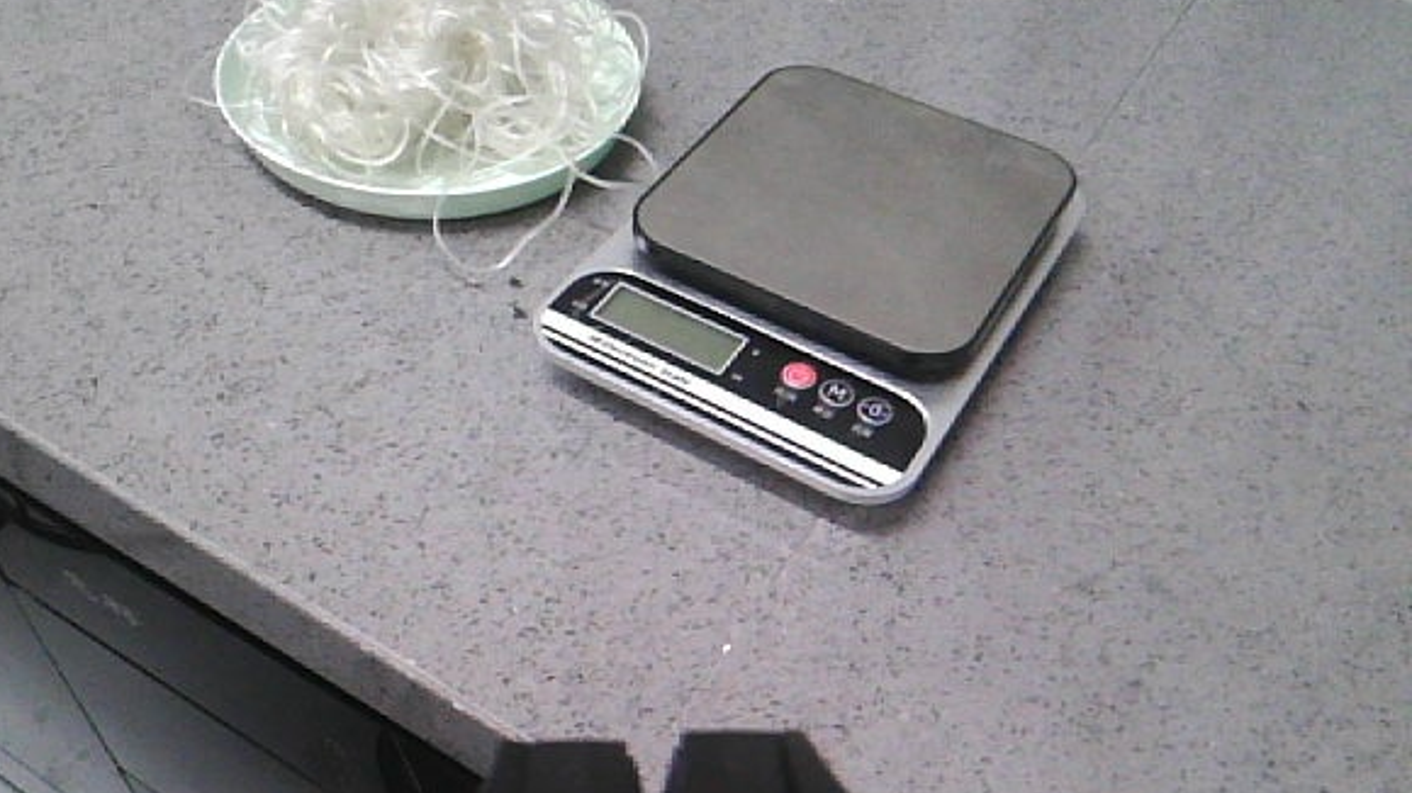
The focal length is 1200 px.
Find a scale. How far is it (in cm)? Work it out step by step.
Position in the image: (809, 295)
Edge pixels: (654, 186), (996, 350)
Span in the image = √((996 − 654)² + (350 − 186)²) = 379 px
True span ≈ 14.1 cm
Depth = focal length × true span / span in the image = 1200 × 14.1 / 379 = 44.6 cm
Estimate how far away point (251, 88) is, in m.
0.515
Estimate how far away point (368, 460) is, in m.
0.409
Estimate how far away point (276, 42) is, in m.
0.500
